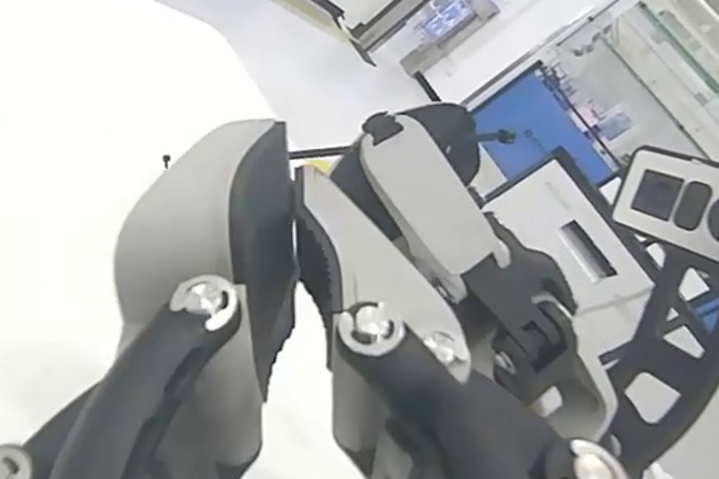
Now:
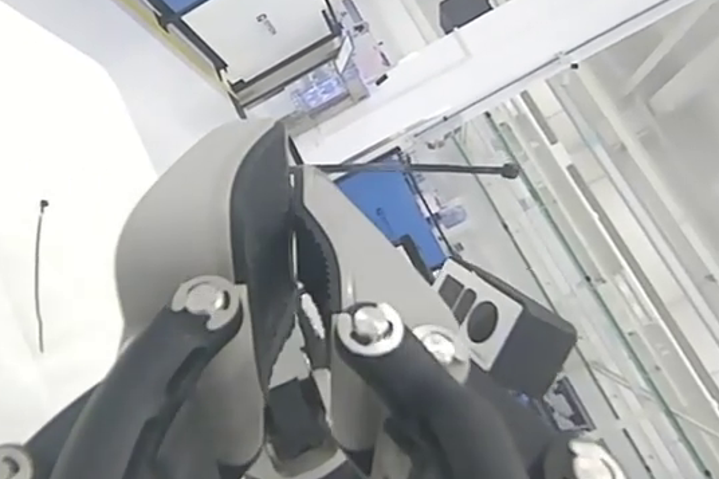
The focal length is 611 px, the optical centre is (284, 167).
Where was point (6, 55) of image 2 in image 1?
[117, 28]
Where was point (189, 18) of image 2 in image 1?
out of view
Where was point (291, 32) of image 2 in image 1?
out of view
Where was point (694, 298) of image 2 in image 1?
out of view
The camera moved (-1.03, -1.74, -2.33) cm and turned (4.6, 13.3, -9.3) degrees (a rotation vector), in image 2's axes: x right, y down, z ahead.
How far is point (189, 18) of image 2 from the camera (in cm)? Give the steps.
In image 1: out of view, so can't triangulate
Depth ≈ 367.8 cm
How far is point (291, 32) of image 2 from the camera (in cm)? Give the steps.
In image 1: out of view, so can't triangulate
Depth ≈ 425.1 cm
